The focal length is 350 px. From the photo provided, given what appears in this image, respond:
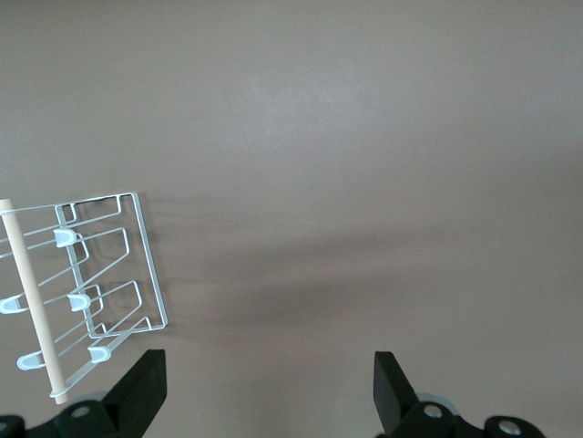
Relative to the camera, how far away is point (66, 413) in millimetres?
102

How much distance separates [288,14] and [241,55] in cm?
8.6

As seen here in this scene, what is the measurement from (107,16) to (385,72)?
410mm

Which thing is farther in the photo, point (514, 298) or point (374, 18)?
point (514, 298)

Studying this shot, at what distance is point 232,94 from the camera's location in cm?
51.8

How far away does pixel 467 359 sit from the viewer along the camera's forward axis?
0.57m

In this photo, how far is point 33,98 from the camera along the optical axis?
533mm

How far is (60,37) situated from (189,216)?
320mm

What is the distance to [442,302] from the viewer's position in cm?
55.6

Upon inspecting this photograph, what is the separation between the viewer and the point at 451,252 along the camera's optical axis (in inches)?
21.32

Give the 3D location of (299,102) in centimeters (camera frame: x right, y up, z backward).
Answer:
(0.7, 17.5, -51.5)

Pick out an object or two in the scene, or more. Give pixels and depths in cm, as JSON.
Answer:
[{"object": "rack", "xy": [100, 284], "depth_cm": 57.8}]

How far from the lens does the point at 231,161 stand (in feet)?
1.75

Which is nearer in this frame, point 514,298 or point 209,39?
point 209,39

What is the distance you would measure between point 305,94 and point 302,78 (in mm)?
23

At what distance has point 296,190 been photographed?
0.54 m

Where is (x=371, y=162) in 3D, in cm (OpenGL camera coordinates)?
(11.4, 8.9, -52.5)
